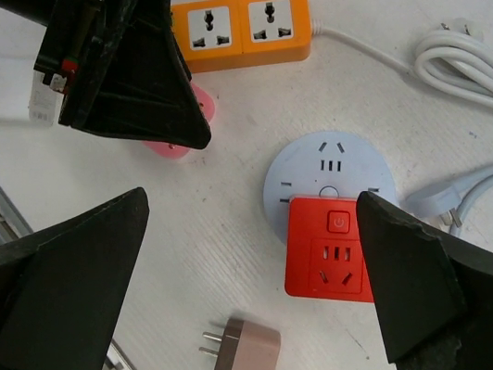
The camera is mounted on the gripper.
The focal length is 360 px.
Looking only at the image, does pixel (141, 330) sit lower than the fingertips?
Yes.

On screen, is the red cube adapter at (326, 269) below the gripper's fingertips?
Yes.

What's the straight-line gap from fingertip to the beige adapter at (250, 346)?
6.9 in.

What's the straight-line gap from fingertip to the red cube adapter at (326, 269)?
3.5 in.

